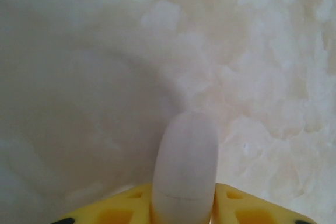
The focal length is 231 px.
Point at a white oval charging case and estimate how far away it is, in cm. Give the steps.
Location: (185, 175)
Edges: (153, 175), (215, 182)
Size in the image = √((215 − 153)² + (182 − 175)²) = 62 px
Real size ≈ 2.0 cm
Depth = focal length × real size / size in the image = 231 × 2.0 / 62 = 7.5 cm
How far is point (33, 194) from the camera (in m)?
0.09
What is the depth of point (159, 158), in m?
0.08
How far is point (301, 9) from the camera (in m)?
0.16
